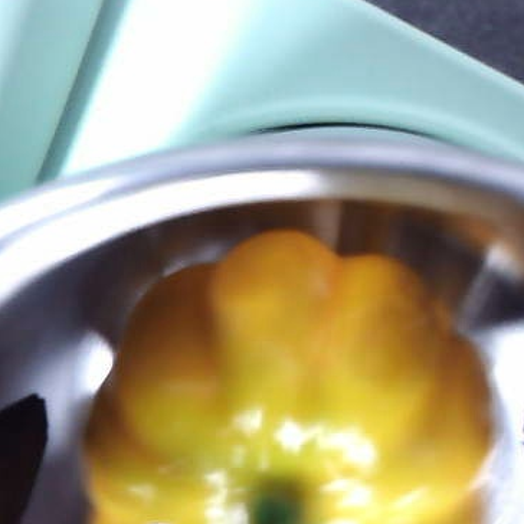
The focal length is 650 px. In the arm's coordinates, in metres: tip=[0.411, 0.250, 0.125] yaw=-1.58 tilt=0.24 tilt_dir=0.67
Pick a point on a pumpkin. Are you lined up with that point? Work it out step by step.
Pumpkin: at (282, 490)
Where the gripper would land: (290, 414)
Gap right in the image ≈ 0.001 m
Gap up in the image ≈ -0.008 m
Image right, in the arm's axes = (cos(yaw), sin(yaw)) = (cos(-1.58), sin(-1.58)) = (-0.009, -1.000)
Image up, in the arm's axes = (-sin(yaw), cos(yaw)) = (1.000, -0.009)
Move = gap right · image right + gap up · image up = 0.001 · (-0.009, -1.000) + (-0.008) · (1.000, -0.009) = (-0.008, -0.001) m
New position = tip + move = (0.411, 0.250) + (-0.008, -0.001) = (0.403, 0.249) m
Length of the move = √((-0.008)² + (-0.001)²) = 0.008 m
Lined up (within 0.02 m)? 0.008 < 0.02, so yes
